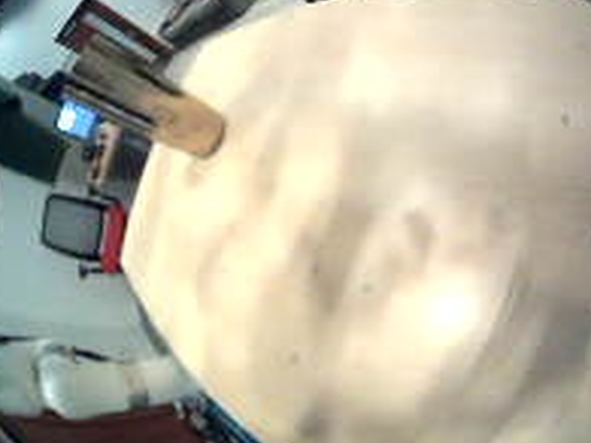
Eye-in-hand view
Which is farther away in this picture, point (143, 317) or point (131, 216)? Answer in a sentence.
From the camera's viewpoint, the farther of point (143, 317) and point (131, 216) is point (143, 317).
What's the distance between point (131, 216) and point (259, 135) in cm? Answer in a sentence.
Point (131, 216) and point (259, 135) sit about 53.1 cm from each other.
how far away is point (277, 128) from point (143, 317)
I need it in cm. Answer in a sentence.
A string stretched from point (143, 317) to point (277, 128) would measure 229.2 cm.
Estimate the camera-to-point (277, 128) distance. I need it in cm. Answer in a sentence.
Seen from the camera, point (277, 128) lies at a depth of 32.1 cm.
